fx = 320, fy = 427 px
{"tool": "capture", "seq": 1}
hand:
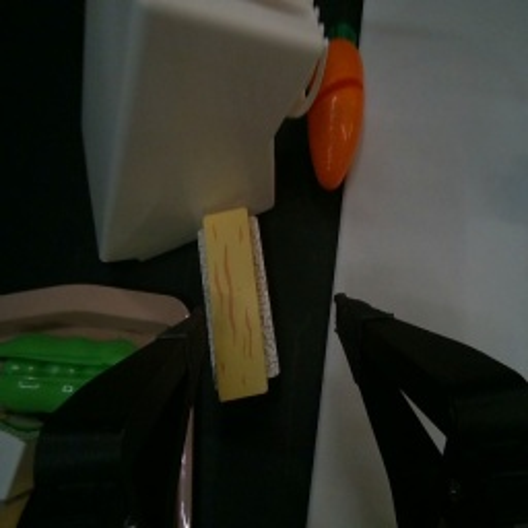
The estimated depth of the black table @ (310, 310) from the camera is 19.3 centimeters.
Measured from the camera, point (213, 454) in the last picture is 18.3 centimeters away.
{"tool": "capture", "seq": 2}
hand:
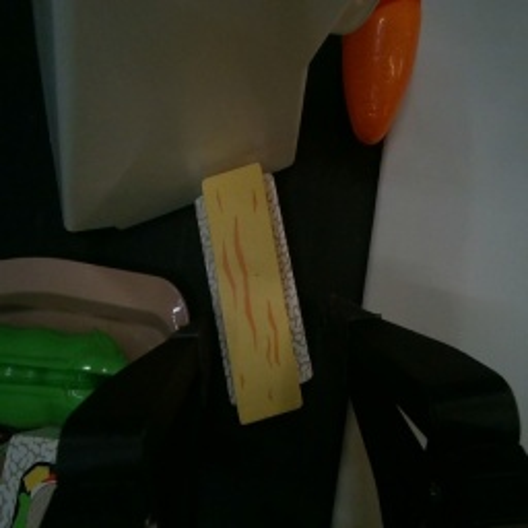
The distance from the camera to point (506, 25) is 15.9 centimeters.
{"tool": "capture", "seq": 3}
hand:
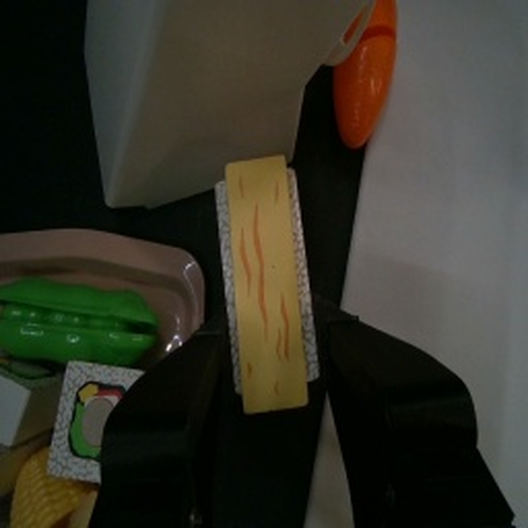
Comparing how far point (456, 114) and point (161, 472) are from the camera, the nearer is point (161, 472).
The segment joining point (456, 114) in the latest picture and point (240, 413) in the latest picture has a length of 18.4 centimeters.
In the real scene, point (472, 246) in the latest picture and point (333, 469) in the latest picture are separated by 12.6 centimeters, point to point.
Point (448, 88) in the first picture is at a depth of 21.2 centimeters.
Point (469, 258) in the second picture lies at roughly 15.2 centimeters from the camera.
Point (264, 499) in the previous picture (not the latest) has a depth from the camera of 14.8 centimeters.
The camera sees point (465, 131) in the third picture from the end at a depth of 20.6 centimeters.
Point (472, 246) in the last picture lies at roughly 18.7 centimeters from the camera.
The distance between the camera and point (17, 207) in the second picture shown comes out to 16.0 centimeters.
